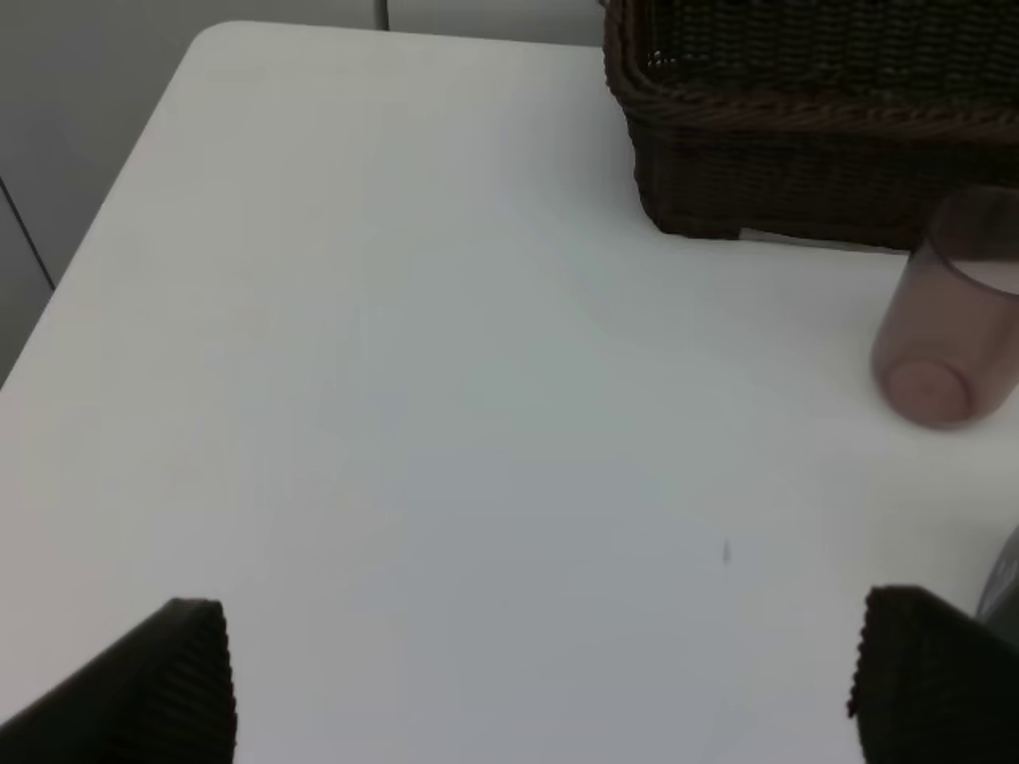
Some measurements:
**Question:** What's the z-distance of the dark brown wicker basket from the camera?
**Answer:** 44.6 centimetres

